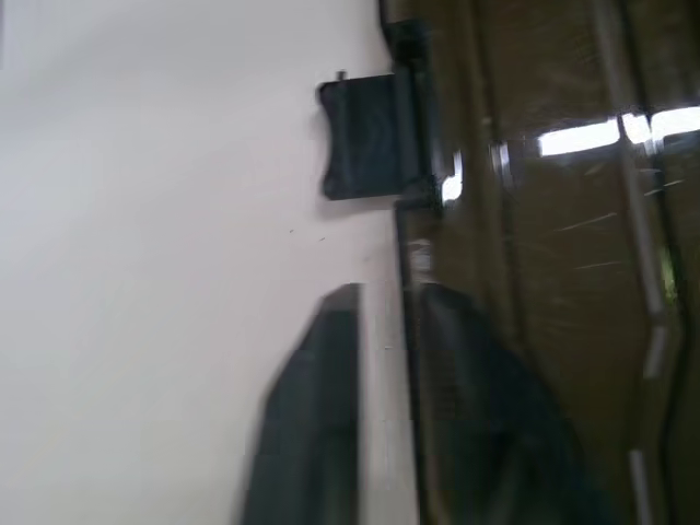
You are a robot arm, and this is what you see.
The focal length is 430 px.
(1) Point [561, 216] or point [451, 374], which one's closer?
(A) point [561, 216]
(B) point [451, 374]
Solution: B
(2) Which one is farther, camera-wise: point [590, 183] or point [341, 23]?
(A) point [590, 183]
(B) point [341, 23]
Solution: B
(3) Give me the range from the camera to point [681, 23].
(A) 42.6 centimetres
(B) 10.6 centimetres
(C) 5.3 centimetres
(D) 21.3 centimetres
Solution: B
(4) Point [503, 323] — depth?
(A) 10.4 centimetres
(B) 2.8 centimetres
(C) 20.2 centimetres
(D) 5.4 centimetres
Solution: A
